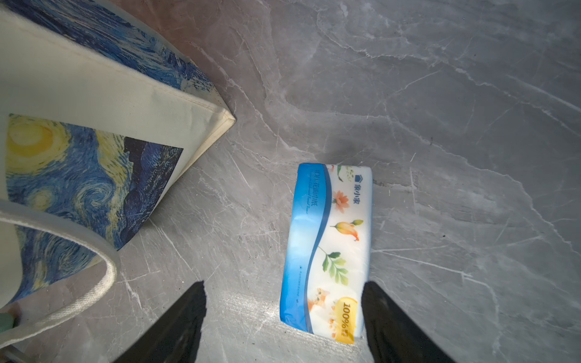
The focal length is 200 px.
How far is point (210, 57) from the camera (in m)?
0.353
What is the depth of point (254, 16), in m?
0.339
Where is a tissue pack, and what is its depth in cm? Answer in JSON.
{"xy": [325, 276], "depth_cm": 16.5}
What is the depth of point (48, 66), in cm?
14.1
